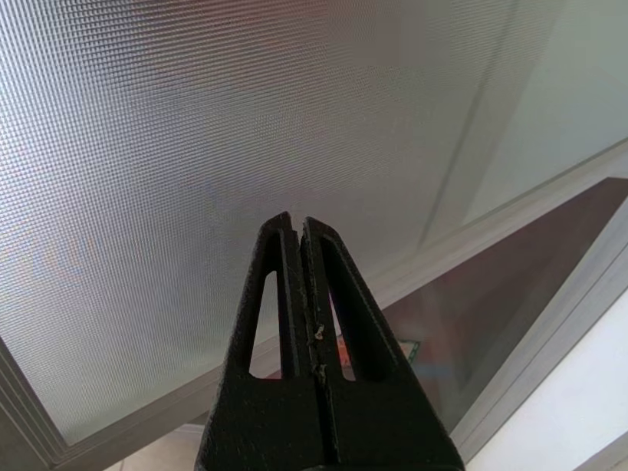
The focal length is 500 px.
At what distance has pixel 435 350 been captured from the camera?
2.437 ft

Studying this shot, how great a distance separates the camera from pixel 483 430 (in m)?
0.932

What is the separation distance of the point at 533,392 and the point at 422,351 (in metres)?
0.220

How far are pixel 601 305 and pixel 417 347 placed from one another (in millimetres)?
232

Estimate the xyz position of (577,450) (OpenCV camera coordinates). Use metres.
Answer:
(0.359, 0.296, 0.720)

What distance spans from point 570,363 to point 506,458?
0.265 meters

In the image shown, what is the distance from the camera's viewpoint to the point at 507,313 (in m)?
0.669

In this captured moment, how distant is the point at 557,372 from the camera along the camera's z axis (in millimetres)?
769

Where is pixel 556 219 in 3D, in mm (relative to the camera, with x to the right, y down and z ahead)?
(249, -17, 548)

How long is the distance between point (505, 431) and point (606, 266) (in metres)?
0.435

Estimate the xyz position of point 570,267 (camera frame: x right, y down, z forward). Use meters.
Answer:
(0.288, 0.036, 0.600)

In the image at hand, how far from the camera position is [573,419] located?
0.729m

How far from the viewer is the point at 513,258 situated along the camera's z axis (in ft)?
1.943

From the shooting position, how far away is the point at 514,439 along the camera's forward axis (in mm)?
875

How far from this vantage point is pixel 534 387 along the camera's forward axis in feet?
2.672

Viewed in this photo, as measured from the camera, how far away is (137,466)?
1030mm
